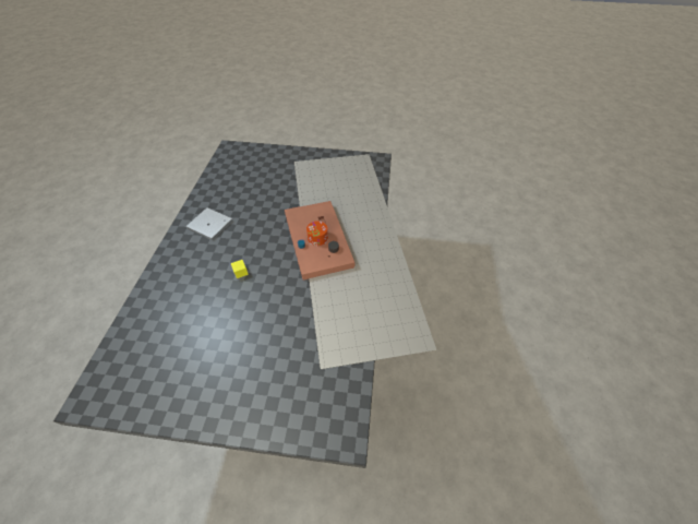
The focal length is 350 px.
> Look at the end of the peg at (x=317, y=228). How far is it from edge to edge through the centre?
About 5.0 centimetres.
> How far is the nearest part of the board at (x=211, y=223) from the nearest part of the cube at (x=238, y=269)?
About 11.6 centimetres.
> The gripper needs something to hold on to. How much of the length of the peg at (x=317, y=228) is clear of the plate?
About 3.4 centimetres.
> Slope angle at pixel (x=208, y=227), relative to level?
About 0 deg.
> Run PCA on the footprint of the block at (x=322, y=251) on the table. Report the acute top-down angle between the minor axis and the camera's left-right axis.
About 17 deg.
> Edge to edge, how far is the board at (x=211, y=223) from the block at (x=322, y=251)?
About 13.8 centimetres.
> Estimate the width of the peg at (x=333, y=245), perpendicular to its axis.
About 2.6 centimetres.
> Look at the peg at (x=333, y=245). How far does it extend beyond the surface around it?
About 1.5 centimetres.
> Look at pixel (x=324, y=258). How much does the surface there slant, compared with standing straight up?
About 90 deg.
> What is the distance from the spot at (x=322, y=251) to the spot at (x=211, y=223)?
About 31.0 centimetres.
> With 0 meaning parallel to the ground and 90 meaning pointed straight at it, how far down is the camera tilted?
About 52 deg.
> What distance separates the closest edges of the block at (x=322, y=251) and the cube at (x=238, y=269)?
About 11.8 centimetres.
